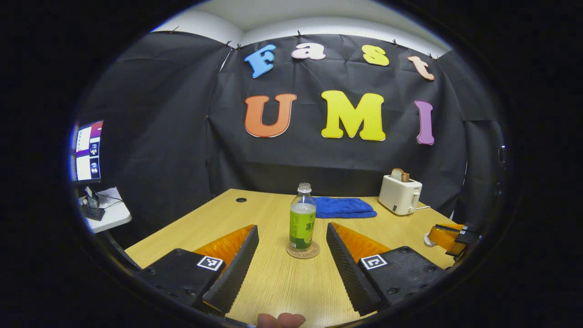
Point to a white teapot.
Not in this picture

does the round coaster sit closer to the lens than the point at (x=176, y=159) does
Yes

